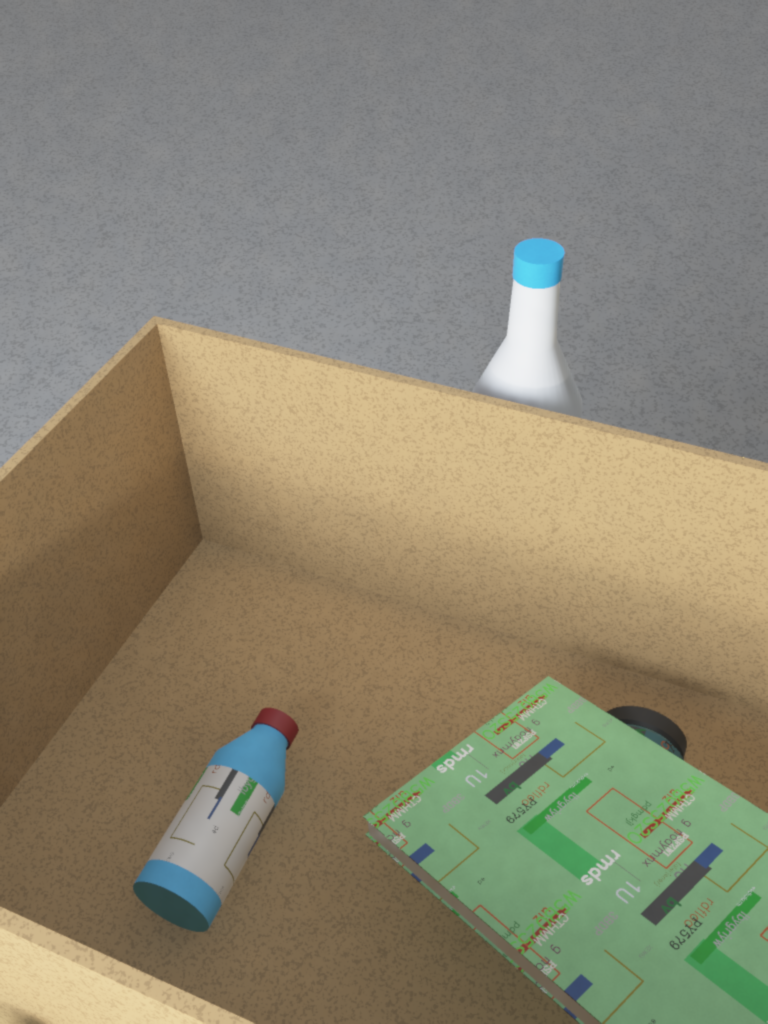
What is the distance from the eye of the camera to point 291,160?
2929 mm

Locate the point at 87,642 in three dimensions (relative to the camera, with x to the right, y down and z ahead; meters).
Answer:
(-0.214, 0.094, 0.758)

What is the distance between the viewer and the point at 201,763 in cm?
73.1

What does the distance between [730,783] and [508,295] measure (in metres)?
1.845

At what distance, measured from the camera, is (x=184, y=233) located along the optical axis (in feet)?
8.727

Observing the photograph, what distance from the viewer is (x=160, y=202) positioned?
9.113ft

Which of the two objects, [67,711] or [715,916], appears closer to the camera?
[715,916]

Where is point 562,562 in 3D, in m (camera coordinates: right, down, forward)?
(0.124, 0.035, 0.729)

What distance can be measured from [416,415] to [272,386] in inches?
4.24

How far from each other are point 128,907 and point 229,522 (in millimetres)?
311

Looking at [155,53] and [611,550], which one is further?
[155,53]

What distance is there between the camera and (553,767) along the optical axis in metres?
0.639

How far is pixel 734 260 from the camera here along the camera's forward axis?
250.3cm

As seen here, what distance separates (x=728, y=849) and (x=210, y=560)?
1.521 ft

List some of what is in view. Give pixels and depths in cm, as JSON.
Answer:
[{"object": "bottle", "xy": [218, 825], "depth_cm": 64.1}]

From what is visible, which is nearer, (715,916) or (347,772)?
(715,916)

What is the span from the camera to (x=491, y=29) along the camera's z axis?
3.576 metres

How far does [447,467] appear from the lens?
28.06 inches
